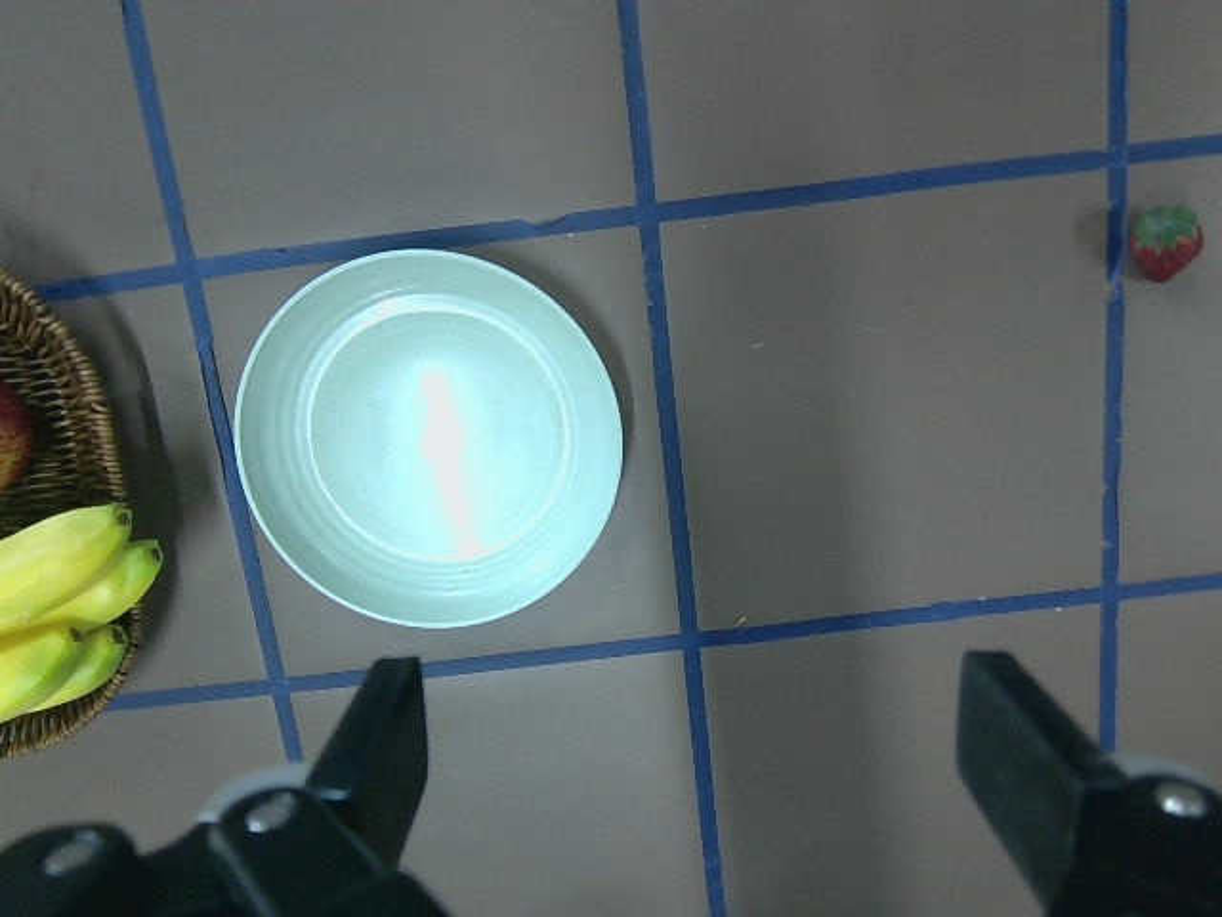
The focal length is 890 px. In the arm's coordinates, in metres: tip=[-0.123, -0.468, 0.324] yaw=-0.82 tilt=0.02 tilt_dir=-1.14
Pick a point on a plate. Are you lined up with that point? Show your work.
Plate: at (430, 434)
Going straight down, the gripper lands at: (647, 399)
Gap right in the image ≈ -0.115 m
Gap up in the image ≈ -0.016 m
Image right, in the arm's axes = (cos(yaw), sin(yaw)) = (cos(-0.82), sin(-0.82)) = (0.682, -0.731)
Image up, in the arm's axes = (-sin(yaw), cos(yaw)) = (0.731, 0.682)
Move = gap right × image right + gap up × image up = -0.115 × (0.682, -0.731) + (-0.016) × (0.731, 0.682) = (-0.090, 0.073) m
Goal = tip + move = (-0.123, -0.468) + (-0.090, 0.073) = (-0.213, -0.395) m
Distance to move = √((-0.090)² + 0.073²) = 0.116 m
Lined up (within 0.02 m)? 0.116 ≥ 0.02, so no
